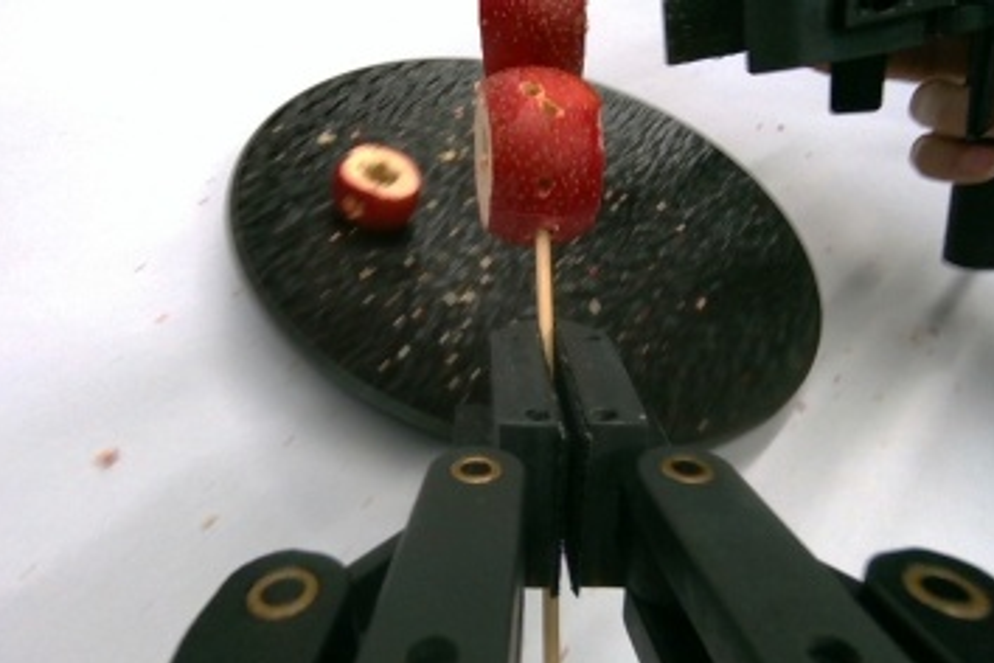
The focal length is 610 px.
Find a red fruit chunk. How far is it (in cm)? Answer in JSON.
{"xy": [377, 175], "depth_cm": 20.9}
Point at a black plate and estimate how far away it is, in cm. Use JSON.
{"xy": [686, 273], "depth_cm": 22.9}
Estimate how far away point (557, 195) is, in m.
0.095
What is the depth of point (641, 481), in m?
0.069
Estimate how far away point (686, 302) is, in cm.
21.8
